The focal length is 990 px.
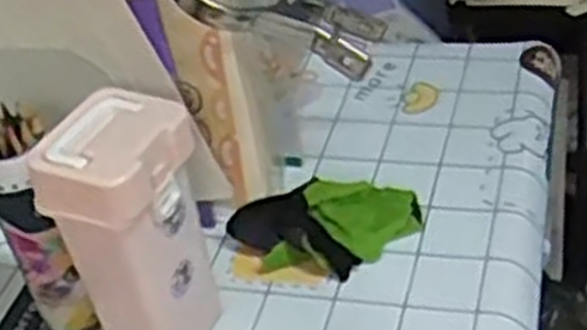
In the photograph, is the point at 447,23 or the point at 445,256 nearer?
the point at 445,256

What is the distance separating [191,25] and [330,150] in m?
0.197

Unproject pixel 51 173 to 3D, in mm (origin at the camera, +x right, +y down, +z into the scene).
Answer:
(-132, 4, 554)

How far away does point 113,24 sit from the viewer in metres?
0.651

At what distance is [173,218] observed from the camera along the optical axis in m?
0.607

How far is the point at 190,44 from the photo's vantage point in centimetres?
67.8

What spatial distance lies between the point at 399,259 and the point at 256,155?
0.421 feet

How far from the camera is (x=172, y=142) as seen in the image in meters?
0.580

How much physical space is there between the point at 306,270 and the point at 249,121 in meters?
0.113

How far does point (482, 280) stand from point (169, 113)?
9.85 inches

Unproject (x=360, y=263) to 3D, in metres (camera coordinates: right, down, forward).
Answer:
(0.047, 0.070, 0.703)

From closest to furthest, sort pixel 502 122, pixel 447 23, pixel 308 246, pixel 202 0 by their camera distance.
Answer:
pixel 202 0, pixel 308 246, pixel 502 122, pixel 447 23

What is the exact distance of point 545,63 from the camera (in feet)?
2.906

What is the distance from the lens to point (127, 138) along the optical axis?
1.885ft

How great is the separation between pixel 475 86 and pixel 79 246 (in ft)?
1.340

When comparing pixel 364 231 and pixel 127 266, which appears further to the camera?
pixel 364 231

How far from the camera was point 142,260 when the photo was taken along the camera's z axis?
1.972ft

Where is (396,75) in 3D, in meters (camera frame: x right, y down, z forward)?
(0.093, -0.081, 0.889)

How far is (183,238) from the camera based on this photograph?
0.626 metres

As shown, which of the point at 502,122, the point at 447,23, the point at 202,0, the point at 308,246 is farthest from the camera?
the point at 447,23

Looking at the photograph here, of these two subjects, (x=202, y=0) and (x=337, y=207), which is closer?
(x=202, y=0)

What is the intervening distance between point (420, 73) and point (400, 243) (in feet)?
0.719

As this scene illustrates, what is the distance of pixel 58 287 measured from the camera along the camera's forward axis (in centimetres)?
66.7
